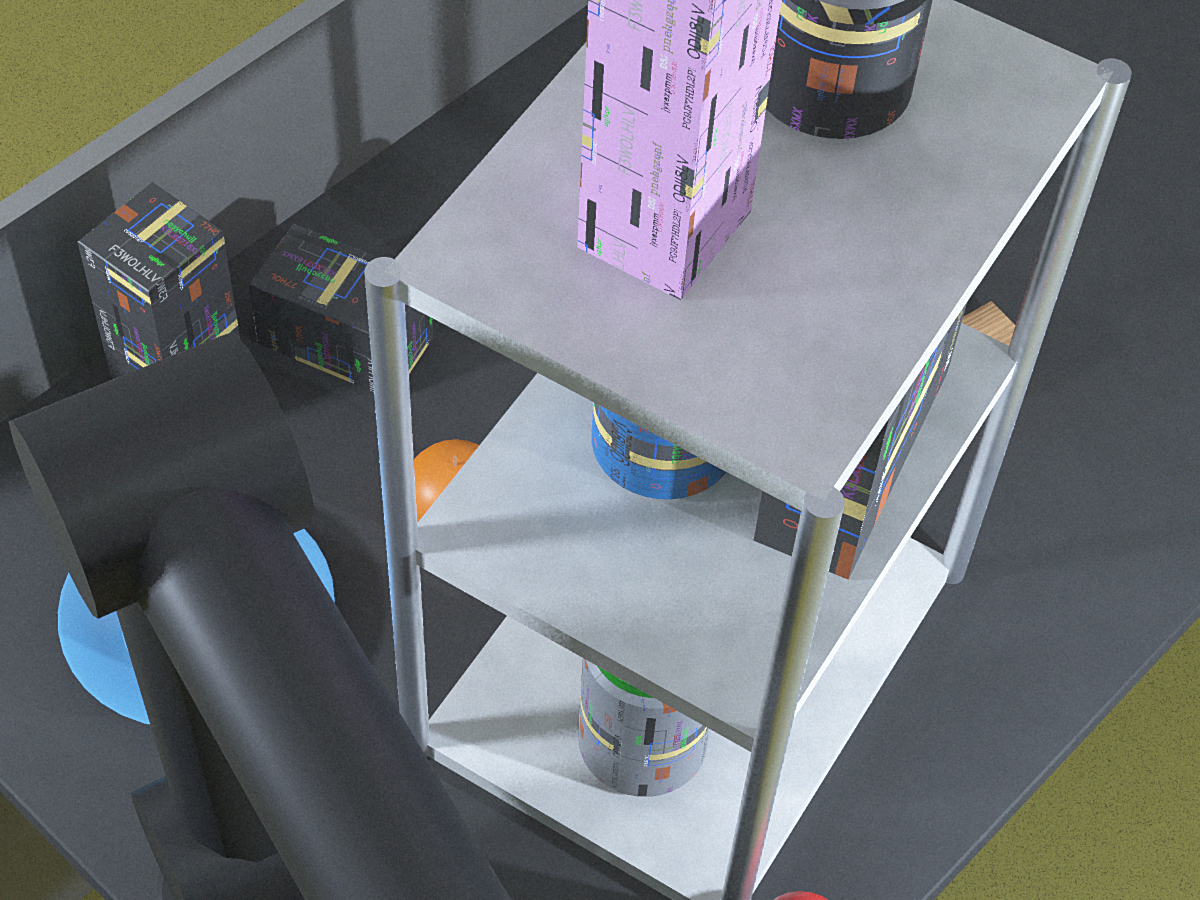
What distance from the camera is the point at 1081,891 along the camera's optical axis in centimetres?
233.1

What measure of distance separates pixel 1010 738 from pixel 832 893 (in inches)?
7.02

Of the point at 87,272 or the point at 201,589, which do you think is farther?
the point at 87,272

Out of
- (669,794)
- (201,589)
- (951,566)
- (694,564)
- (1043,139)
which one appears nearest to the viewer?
(201,589)

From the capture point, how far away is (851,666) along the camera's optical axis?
5.128ft

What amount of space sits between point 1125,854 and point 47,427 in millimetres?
1625

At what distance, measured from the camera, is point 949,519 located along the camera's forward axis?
1.66 metres

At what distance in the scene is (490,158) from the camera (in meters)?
1.15

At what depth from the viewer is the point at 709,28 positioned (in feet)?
3.09

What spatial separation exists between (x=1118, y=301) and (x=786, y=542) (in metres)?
0.60

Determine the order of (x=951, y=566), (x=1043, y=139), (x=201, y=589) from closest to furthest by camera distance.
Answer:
1. (x=201, y=589)
2. (x=1043, y=139)
3. (x=951, y=566)

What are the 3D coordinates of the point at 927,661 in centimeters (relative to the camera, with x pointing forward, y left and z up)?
(158.7, -23.6, -15.2)

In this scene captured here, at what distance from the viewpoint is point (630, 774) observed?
4.816 ft

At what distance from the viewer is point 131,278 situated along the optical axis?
151.0cm

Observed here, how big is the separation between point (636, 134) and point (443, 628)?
642 millimetres

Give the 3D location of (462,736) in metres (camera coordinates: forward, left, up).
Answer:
(1.520, 0.095, -0.197)

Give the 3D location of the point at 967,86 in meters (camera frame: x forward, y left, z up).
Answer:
(1.188, -0.198, 0.196)

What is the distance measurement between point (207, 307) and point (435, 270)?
20.29 inches

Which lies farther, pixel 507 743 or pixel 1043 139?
pixel 507 743

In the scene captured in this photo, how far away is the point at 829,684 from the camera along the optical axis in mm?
1554

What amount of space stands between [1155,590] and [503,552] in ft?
1.86

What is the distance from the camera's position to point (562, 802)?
1.50 meters
